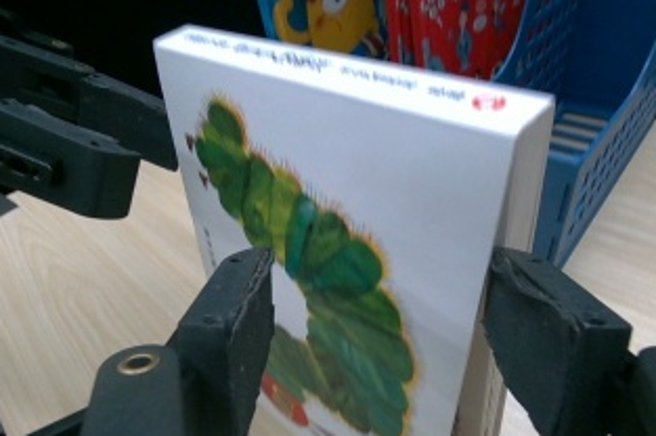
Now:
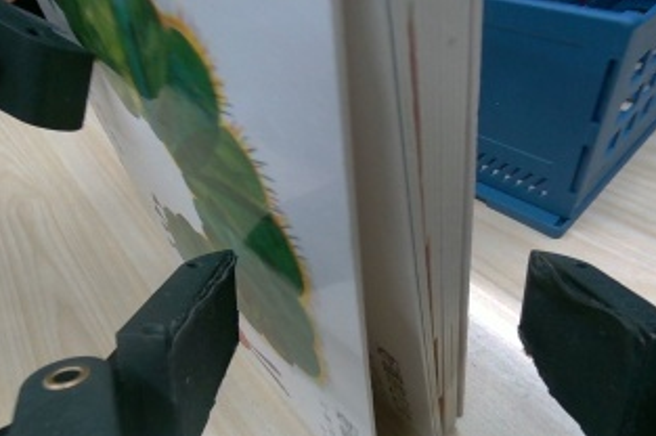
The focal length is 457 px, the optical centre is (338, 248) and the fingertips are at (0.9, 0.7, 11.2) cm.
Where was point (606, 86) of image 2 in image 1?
[565, 201]
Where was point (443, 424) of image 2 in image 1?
out of view
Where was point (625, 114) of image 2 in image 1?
[577, 210]
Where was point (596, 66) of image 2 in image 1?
[558, 189]
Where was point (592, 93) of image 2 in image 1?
[556, 205]
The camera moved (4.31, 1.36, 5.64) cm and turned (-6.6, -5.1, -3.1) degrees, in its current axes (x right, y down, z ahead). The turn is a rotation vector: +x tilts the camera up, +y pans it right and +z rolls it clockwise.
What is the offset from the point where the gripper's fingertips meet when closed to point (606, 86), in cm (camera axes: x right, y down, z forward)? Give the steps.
Match in image 1: (565, 201)
Lens distortion: small
Without the rotation = (565, 201) rotated by (6.6, 5.1, 3.1) degrees = (627, 158)
Shift in y = 158 - 86 = 72 px
Pixels from centre = 158 - 248 = -90 px
Depth = (focal length · move down - pixels from centre · move ahead) / shift = (457 · 1.36 - (-90) · 5.64) / 72 = (621.52 - (-507.6)) / 72 = 1129.12 / 72 = 15.7 cm
Right of the camera = (x - centre x) · depth / focal length = (606 - 338) · 15.7 / 457 = 9.2 cm
Down from the camera = (y - centre y) · depth / focal length = (86 - 248) · 15.7 / 457 = -5.6 cm
Offset = (right, down, depth) - fingertips = (9.2, -5.6, 15.7) - (0.9, 0.7, 11.2) = (8.3, -6.3, 4.5) cm
Would the fingertips close on that exact spot? no
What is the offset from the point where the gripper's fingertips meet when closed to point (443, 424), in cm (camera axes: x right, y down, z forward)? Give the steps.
Match in image 1: out of view, so can't triangulate
Depth ≈ 14.7 cm
Right of the camera = (x - centre x) · depth / focal length = (443 - 338) · 14.7 / 457 = 3.4 cm
Down from the camera = (y - centre y) · depth / focal length = (424 - 248) · 14.7 / 457 = 5.7 cm
Offset = (right, down, depth) - fingertips = (3.4, 5.7, 14.7) - (0.9, 0.7, 11.2) = (2.5, 5.0, 3.5) cm
Would the fingertips close on that exact spot? no
